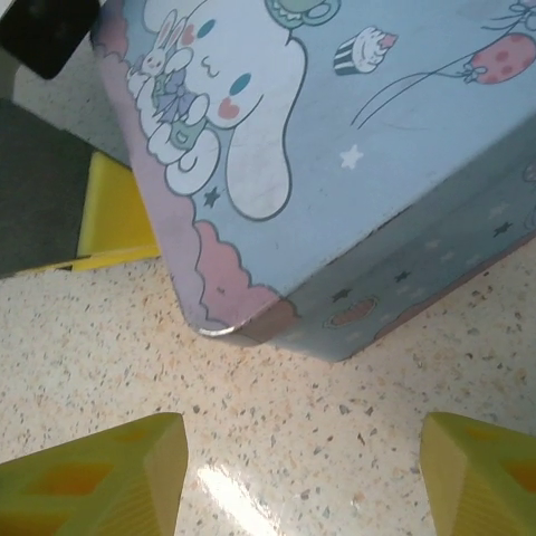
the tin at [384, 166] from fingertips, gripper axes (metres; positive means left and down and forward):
-0.018, -0.050, 0.030
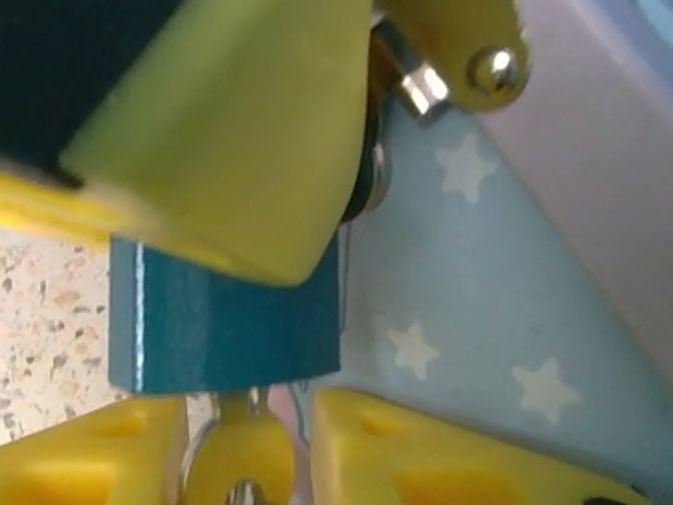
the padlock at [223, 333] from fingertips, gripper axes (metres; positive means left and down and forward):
0.003, -0.029, -0.016
